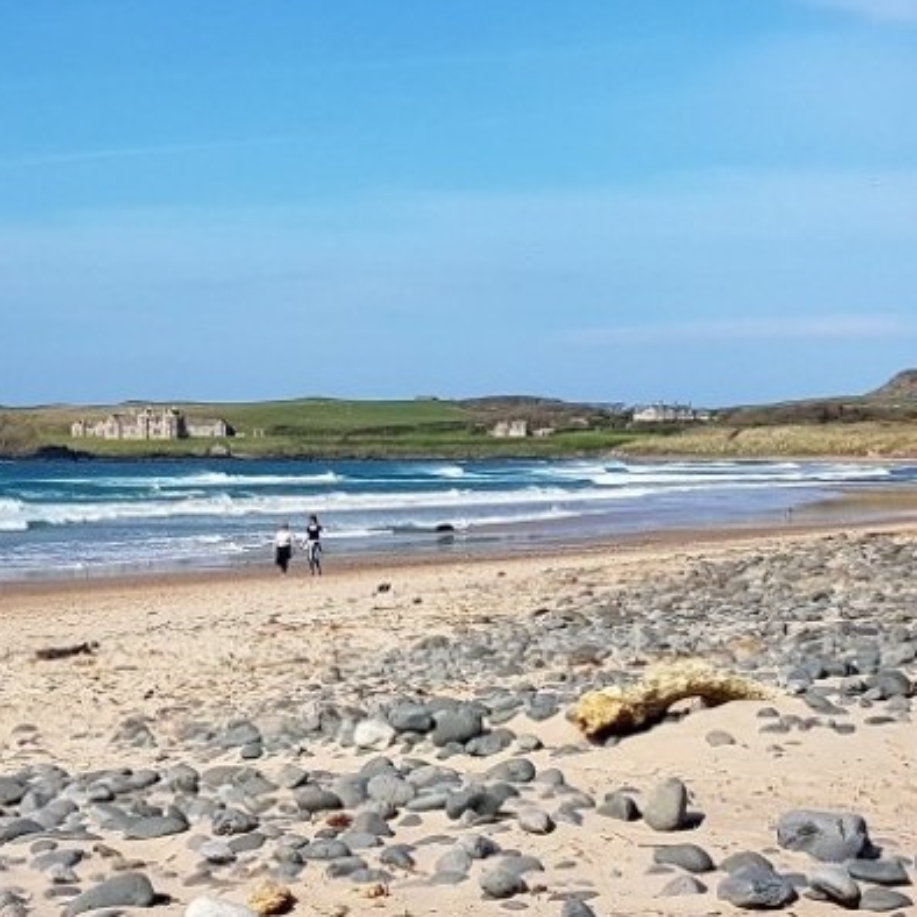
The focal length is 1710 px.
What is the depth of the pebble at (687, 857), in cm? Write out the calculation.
Edges: (654, 849), (715, 864)
Physical size ≈ 21.8 cm
Apparent size = sqrt((715 - 654)^2 + (864 - 849)^2) = 63 px
Distance = focal length * physical size / apparent size = 1710 * 21.8 / 63 = 591.7 cm
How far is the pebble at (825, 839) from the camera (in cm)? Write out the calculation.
Edges: (775, 832), (871, 839)
Physical size ≈ 33.9 cm
Apparent size = sqrt((871 - 775)^2 + (839 - 832)^2) = 96 px
Distance = focal length * physical size / apparent size = 1710 * 33.9 / 96 = 603.8 cm
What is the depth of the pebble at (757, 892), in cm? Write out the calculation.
Edges: (716, 892), (797, 892)
Physical size ≈ 25.9 cm
Apparent size = 797 - 716 = 81 px
Distance = focal length * physical size / apparent size = 1710 * 25.9 / 81 = 546.8 cm
